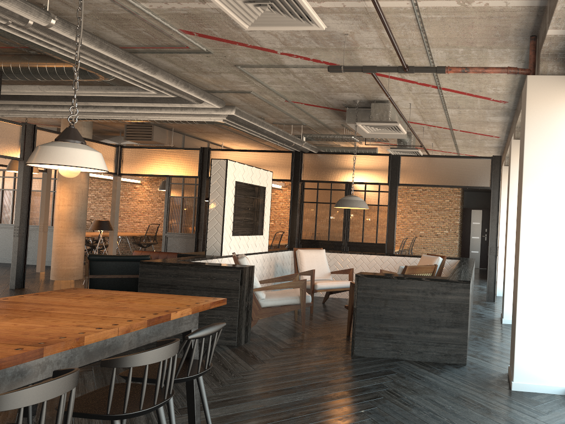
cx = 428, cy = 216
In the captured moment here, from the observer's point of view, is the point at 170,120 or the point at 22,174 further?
the point at 22,174

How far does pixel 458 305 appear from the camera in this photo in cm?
453

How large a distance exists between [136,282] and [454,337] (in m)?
4.47

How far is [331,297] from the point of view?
26.8 ft

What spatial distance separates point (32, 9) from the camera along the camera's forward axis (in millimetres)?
3282

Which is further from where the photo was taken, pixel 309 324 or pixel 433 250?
pixel 433 250

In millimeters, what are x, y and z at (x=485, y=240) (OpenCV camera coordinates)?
(1986, 844, 15916)

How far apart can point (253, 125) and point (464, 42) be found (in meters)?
3.88

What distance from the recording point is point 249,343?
4933mm

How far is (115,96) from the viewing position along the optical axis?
5.65 meters

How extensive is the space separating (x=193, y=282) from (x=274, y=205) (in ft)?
31.7

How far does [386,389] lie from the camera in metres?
3.73

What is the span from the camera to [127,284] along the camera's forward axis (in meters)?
6.08

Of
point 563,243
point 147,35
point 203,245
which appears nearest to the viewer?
point 563,243

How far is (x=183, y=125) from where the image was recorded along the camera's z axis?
8.94m

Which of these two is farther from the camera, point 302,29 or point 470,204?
point 470,204

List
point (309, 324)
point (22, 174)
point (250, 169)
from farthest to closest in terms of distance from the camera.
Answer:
point (22, 174) → point (250, 169) → point (309, 324)

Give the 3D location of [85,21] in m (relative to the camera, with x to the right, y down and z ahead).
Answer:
(-3.21, -1.82, 4.29)

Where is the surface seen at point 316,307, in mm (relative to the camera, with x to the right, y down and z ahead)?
(-1740, 1422, 7209)

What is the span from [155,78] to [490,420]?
176 inches

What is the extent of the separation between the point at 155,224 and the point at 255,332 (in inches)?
449

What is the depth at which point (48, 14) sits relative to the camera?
340 cm

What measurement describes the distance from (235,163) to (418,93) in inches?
105
